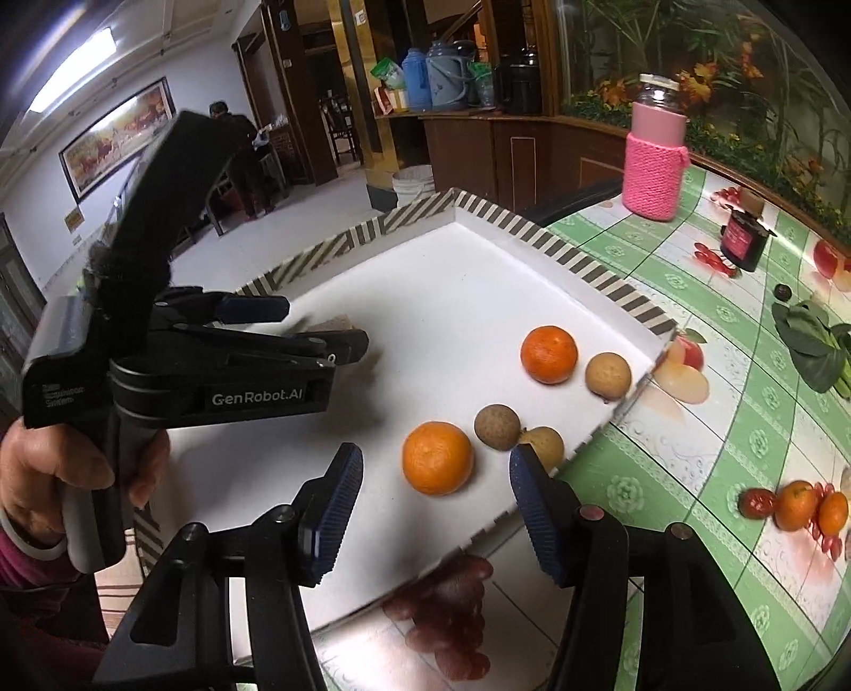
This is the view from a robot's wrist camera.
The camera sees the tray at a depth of 0.24m.
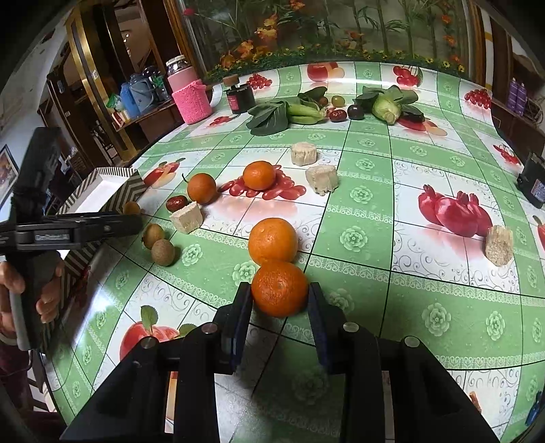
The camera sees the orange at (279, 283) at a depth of 0.11m.
